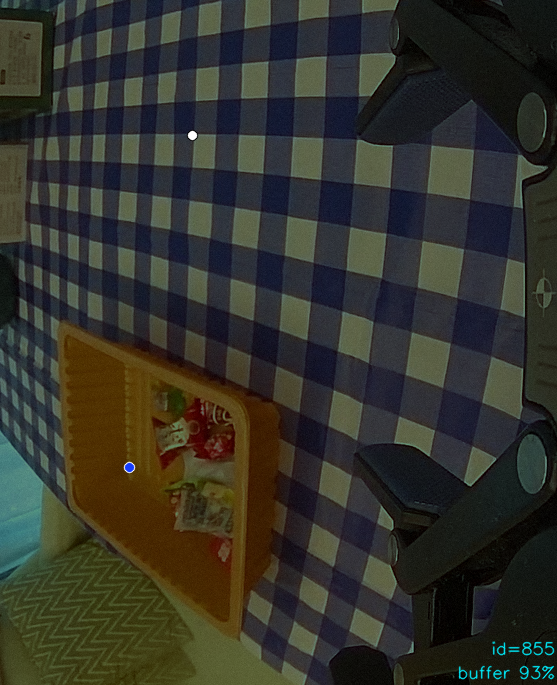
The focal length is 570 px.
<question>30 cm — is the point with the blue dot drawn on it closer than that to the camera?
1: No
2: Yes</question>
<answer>1</answer>
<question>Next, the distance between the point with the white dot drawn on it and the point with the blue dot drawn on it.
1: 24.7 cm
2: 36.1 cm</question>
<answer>2</answer>
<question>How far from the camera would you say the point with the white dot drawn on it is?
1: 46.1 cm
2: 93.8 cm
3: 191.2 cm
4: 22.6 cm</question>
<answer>1</answer>
